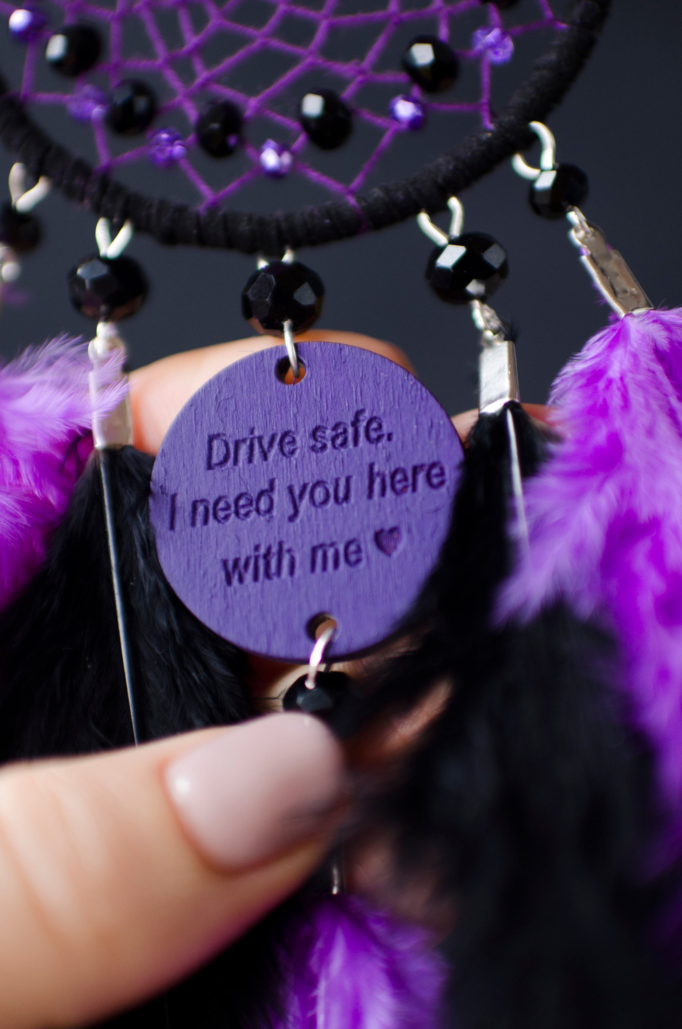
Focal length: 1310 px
### i need the depth for the black faceted bead near 282,296
(in cm)
12.8

### How far away from the viewer does the purple wooden charm sit (cm)?
12.1

### Distance of the metal jump ring near 318,655 from camera < 20 centimeters? True or false?
true

### From where this photo was taken, how far away is pixel 373,845 (cm)?
10.3

